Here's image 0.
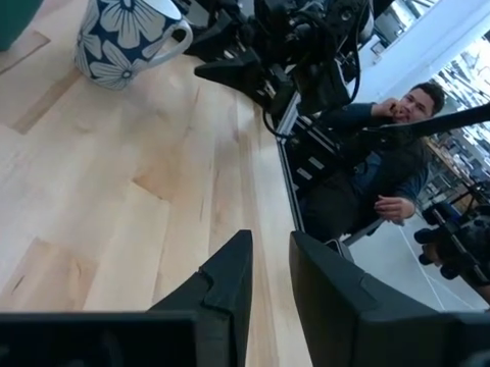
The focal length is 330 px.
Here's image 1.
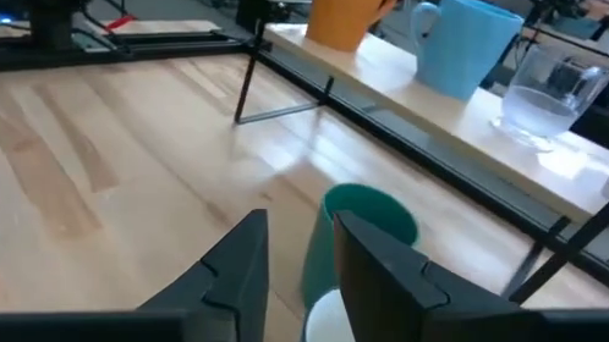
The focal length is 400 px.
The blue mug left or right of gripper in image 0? Left.
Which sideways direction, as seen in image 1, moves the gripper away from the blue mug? Left.
